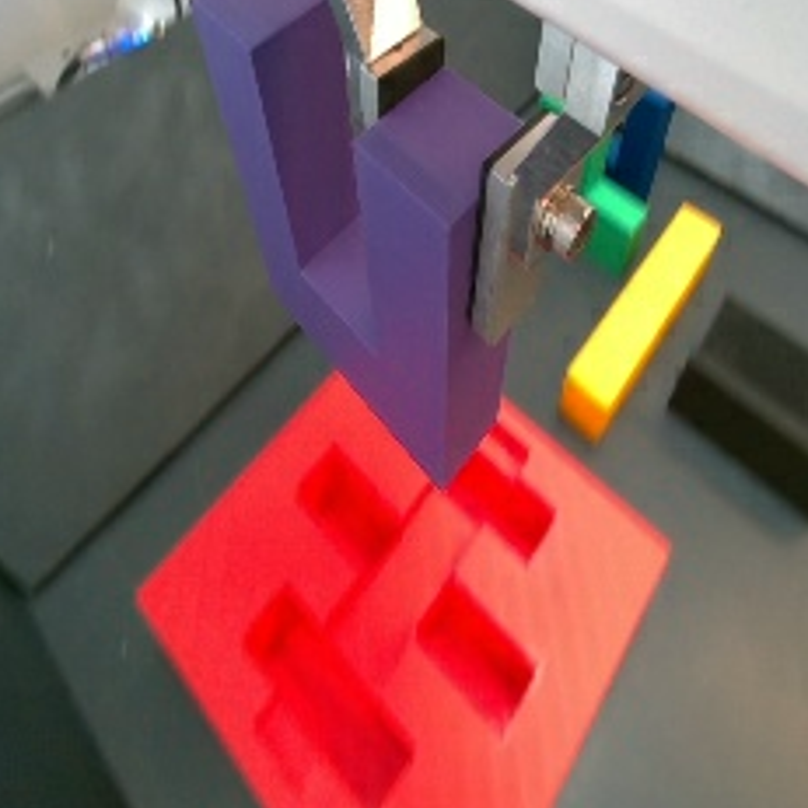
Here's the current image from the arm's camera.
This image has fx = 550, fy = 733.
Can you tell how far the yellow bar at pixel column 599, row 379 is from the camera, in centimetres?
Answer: 41.3 centimetres
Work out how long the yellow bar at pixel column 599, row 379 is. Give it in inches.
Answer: 8.0 inches
